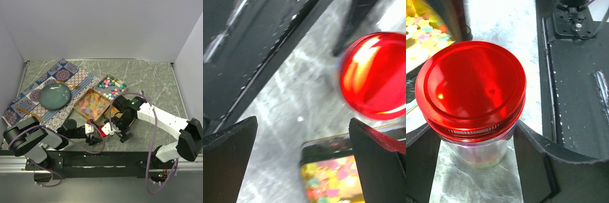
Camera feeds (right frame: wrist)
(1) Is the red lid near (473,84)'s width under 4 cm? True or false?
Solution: False.
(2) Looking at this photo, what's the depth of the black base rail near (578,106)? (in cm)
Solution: It's about 21.9 cm away.
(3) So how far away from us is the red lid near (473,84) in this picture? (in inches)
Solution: Somewhere near 3.5 in.
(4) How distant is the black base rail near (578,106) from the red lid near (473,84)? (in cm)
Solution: That's roughly 18.6 cm.
